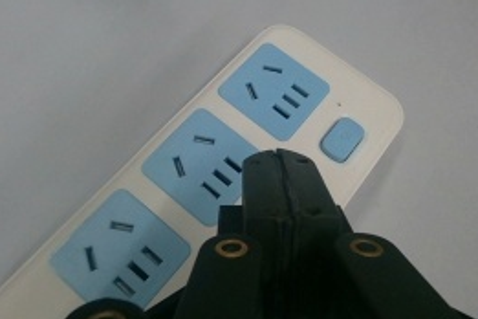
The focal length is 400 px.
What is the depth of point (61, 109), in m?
0.182
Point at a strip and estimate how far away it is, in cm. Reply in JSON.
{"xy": [134, 184], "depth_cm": 14.0}
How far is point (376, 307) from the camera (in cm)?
5.5
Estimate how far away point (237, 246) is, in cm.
7.0
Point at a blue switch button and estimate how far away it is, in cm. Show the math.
Location: (341, 136)
Endpoints: (331, 129), (354, 149)
Apparent span = √((354 - 331)² + (149 - 129)²) = 30 px
Physical span ≈ 1.2 cm
Distance from the camera = focal length · physical span / apparent span = 400 · 1.2 / 30 = 16.0 cm
